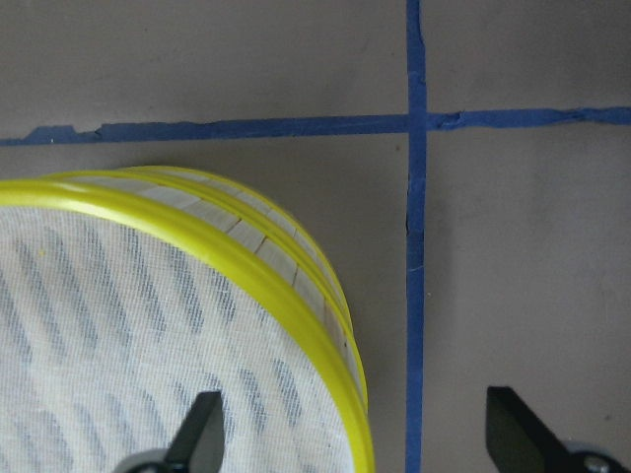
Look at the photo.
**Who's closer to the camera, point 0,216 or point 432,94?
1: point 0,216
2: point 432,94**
1: point 0,216

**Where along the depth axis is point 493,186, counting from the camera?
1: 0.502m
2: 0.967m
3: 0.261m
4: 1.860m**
3: 0.261m

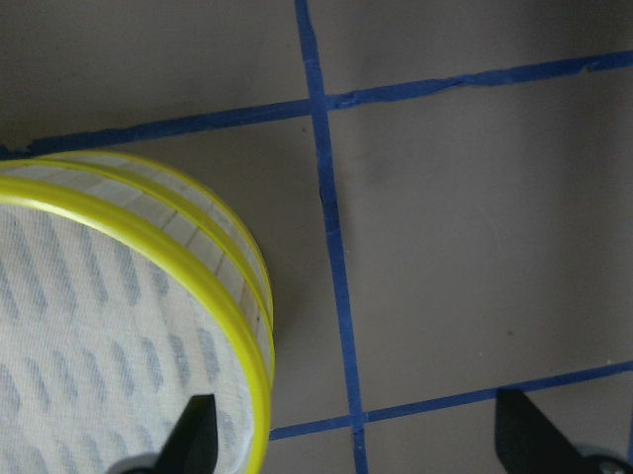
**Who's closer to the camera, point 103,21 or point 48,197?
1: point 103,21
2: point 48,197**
2: point 48,197

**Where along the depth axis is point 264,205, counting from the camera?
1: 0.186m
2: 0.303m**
2: 0.303m

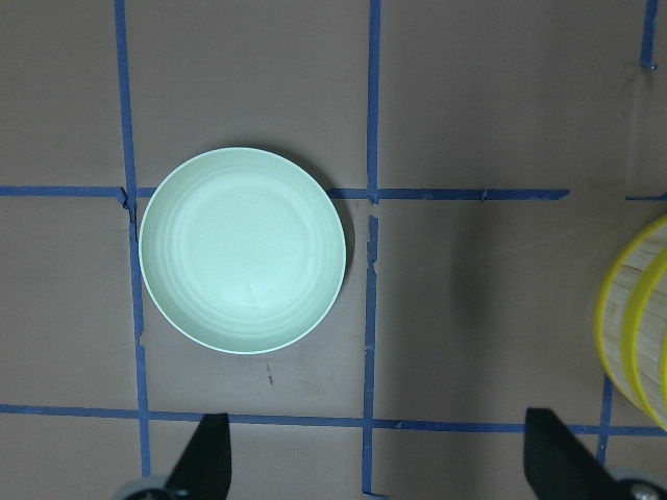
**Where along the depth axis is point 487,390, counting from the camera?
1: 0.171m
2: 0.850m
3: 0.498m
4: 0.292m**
3: 0.498m

